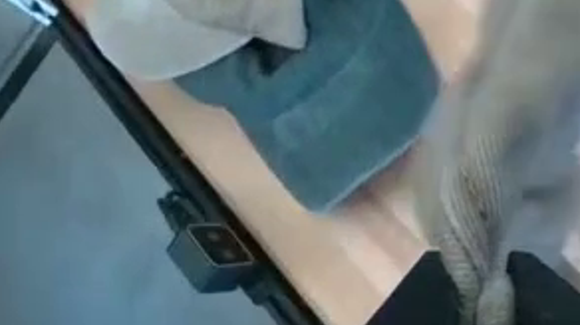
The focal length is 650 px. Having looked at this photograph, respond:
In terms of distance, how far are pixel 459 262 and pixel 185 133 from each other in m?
0.50

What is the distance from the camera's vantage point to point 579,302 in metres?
0.07

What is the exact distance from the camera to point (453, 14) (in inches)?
17.59

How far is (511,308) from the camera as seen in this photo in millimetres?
85

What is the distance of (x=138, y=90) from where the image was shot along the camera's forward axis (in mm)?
614

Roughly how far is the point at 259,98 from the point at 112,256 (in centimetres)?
148.0

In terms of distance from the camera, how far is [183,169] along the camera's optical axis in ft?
1.87

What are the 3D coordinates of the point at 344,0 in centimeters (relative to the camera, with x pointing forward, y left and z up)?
(47.3, -4.1, 11.7)

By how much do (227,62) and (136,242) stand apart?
4.555ft

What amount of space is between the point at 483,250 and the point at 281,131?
36.7 cm

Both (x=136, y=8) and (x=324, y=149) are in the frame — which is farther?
(x=136, y=8)

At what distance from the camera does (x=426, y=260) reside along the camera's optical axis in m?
0.10

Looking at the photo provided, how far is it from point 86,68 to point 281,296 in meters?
0.30

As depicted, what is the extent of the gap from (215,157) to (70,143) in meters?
1.53

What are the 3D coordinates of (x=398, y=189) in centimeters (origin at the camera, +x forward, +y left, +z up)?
(45.7, -7.8, -1.9)

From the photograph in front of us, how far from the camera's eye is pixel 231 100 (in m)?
0.49

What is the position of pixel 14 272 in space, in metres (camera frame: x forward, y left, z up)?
(2.064, 0.778, -0.322)

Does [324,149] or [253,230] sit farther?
[253,230]

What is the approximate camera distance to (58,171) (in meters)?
2.00

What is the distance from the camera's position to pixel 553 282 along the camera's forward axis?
8.2 centimetres
